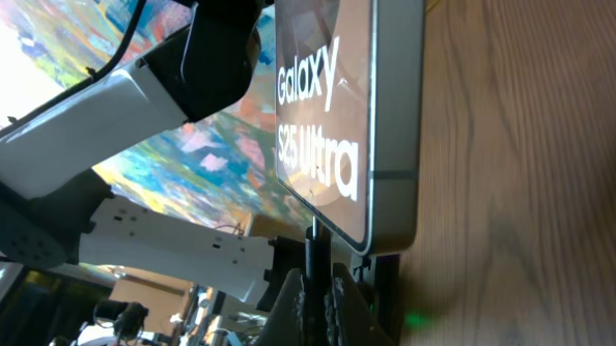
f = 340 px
Operator: Identify whichever of the point at <476, 101> and the point at <83, 51> lies farther from the camera.
Robot: point at <83, 51>
Operator: Figure out the depth difference between the point at <184, 207> and the closer point at <539, 294>
[cm] No need to be exact. Leave out the unit.
Robot: 158
Operator: Distance, the point at <457, 300> to the point at <539, 294>? [cm] No need to be exact. Leave out the unit.
Robot: 9
